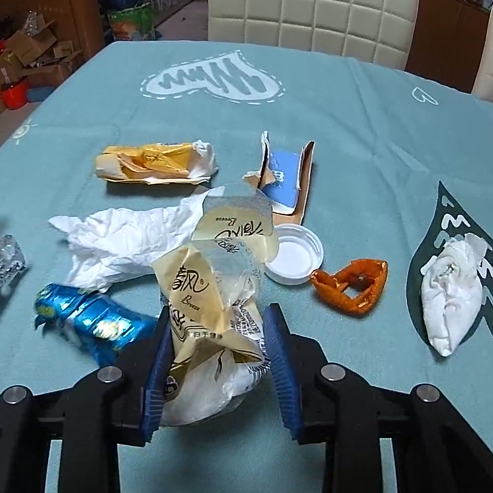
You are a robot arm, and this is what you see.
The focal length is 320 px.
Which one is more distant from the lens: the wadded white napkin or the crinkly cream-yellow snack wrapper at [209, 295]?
wadded white napkin
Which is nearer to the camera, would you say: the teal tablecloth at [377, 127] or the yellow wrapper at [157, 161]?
yellow wrapper
